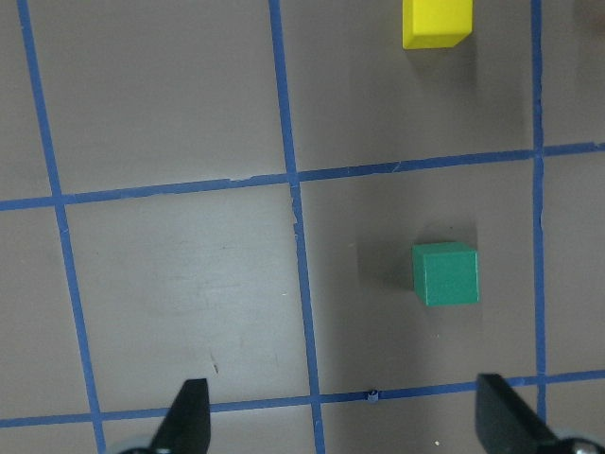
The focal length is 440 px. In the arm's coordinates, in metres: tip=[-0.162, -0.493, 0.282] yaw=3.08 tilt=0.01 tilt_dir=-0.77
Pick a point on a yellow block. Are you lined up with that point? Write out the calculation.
Yellow block: pixel (436, 24)
Going straight down, the gripper lands at: (322, 255)
Error right in the image ~ 0.098 m
Error up in the image ~ 0.204 m
Image right, in the arm's axes = (cos(yaw), sin(yaw)) = (cos(3.08), sin(3.08)) = (-0.998, 0.062)
Image up, in the arm's axes = (-sin(yaw), cos(yaw)) = (-0.062, -0.998)
Move = error right * image right + error up * image up = 0.098 * (-0.998, 0.062) + 0.204 * (-0.062, -0.998) = (-0.110, -0.198) m
Target = tip + move = (-0.162, -0.493) + (-0.110, -0.198) = (-0.272, -0.691) m
Length of the move = sqrt((-0.110)**2 + (-0.198)**2) = 0.227 m
Lined up (within 0.02 m)? 0.227 >= 0.02, so no
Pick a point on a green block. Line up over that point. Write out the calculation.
Green block: pixel (446, 267)
Going straight down, the gripper lands at: (322, 255)
Error right in the image ~ 0.111 m
Error up in the image ~ -0.004 m
Image right, in the arm's axes = (cos(yaw), sin(yaw)) = (cos(3.08), sin(3.08)) = (-0.998, 0.062)
Image up, in the arm's axes = (-sin(yaw), cos(yaw)) = (-0.062, -0.998)
Move = error right * image right + error up * image up = 0.111 * (-0.998, 0.062) + (-0.004) * (-0.062, -0.998) = (-0.111, 0.011) m
Target = tip + move = (-0.162, -0.493) + (-0.111, 0.011) = (-0.273, -0.482) m
Length of the move = sqrt((-0.111)**2 + 0.011**2) = 0.112 m
Lined up to begin with (within 0.02 m)? 0.112 >= 0.02, so no
